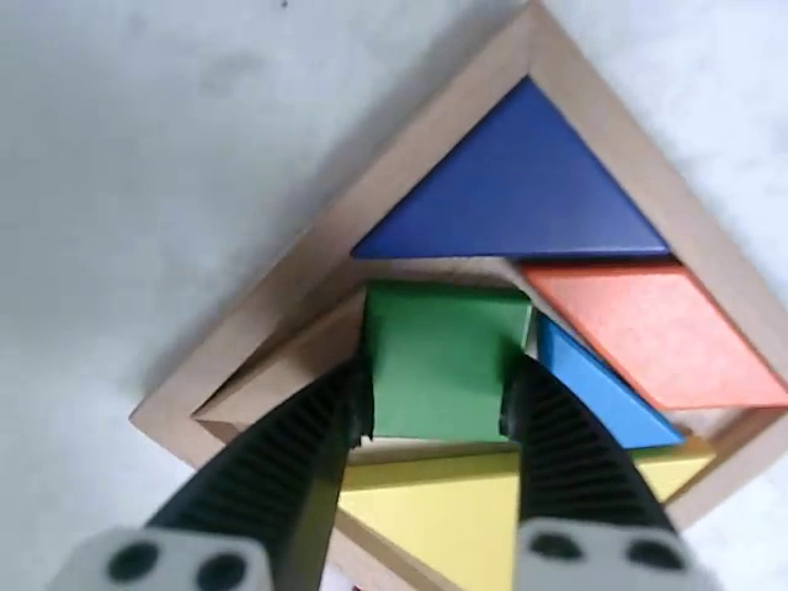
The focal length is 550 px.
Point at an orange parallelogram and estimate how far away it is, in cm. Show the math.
Pixel: (653, 334)
Endpoints: (619, 372), (702, 292)
Size in pixels = √((702 - 619)² + (372 - 292)²) = 115 px
Real size ≈ 2.9 cm
Distance = focal length × real size / size in pixels = 550 × 2.9 / 115 = 13.9 cm
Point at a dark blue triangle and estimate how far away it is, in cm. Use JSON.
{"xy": [517, 198], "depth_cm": 12.2}
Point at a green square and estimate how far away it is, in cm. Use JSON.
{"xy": [443, 357], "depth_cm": 13.9}
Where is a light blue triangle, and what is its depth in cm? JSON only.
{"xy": [603, 394], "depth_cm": 14.9}
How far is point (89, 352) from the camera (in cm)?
14.6
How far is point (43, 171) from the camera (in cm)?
12.5
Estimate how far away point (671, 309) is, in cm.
13.6
